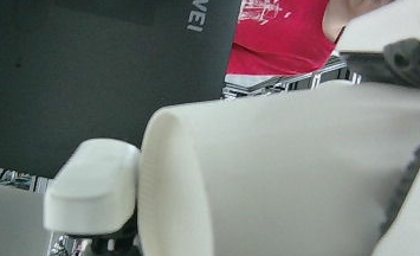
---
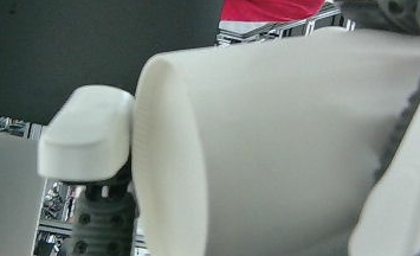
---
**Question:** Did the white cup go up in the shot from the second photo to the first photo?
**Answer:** no

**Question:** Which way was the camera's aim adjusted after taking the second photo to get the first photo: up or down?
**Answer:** up

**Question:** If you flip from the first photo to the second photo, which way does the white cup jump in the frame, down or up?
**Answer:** up

